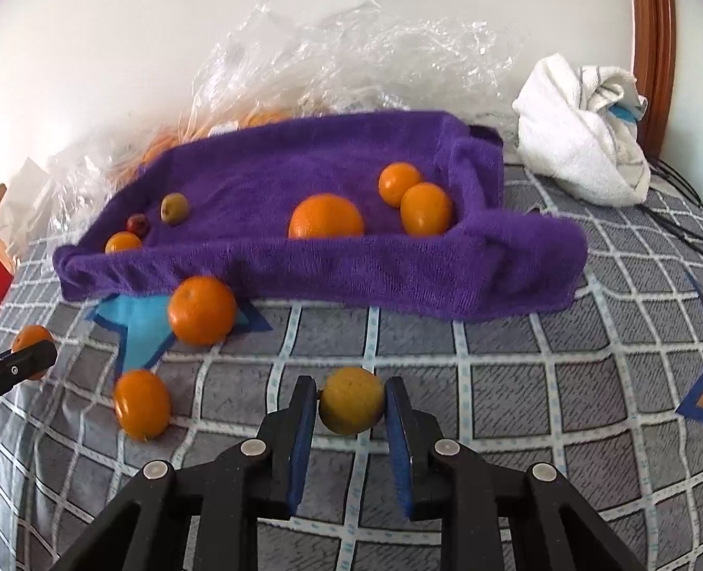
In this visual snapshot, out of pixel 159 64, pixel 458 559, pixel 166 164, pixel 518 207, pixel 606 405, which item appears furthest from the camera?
pixel 159 64

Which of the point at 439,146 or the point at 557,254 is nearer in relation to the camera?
the point at 557,254

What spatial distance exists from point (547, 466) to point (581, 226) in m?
0.20

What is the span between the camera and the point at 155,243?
0.24 meters

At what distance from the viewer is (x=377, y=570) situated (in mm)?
82

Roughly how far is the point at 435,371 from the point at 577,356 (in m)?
0.07

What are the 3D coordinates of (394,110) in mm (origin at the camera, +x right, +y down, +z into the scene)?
(41, -172, 283)

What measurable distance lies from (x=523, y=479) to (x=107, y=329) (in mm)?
258

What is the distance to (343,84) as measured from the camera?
1.103 ft

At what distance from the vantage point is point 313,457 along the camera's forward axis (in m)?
0.12

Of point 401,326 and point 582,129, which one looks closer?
point 401,326

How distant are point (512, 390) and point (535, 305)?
1.95 inches

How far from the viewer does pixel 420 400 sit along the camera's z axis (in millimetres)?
129

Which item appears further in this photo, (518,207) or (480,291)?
(518,207)

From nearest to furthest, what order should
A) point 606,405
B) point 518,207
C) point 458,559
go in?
point 458,559 → point 606,405 → point 518,207

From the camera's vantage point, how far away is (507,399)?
0.12 meters

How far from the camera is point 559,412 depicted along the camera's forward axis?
11.2 centimetres

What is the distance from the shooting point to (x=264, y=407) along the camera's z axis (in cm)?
13.7

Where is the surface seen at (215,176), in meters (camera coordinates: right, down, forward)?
(-0.143, -0.117, 0.310)

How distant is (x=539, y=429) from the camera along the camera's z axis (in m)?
0.11

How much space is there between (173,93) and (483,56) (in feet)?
1.48

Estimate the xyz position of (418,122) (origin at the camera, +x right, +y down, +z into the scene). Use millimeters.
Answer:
(63, -156, 277)

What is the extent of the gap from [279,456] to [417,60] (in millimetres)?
404
